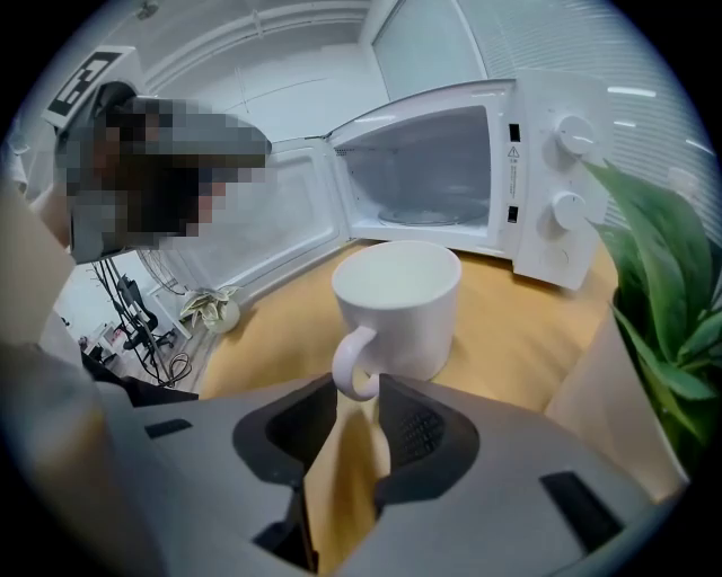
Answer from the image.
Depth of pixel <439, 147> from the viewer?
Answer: About 14.1 inches.
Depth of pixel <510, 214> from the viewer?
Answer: About 6.7 inches.
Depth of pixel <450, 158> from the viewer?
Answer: About 14.2 inches.
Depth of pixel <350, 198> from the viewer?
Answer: About 14.2 inches.
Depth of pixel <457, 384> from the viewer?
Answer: About 4.7 inches.
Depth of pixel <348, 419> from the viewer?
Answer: About 4.7 inches.
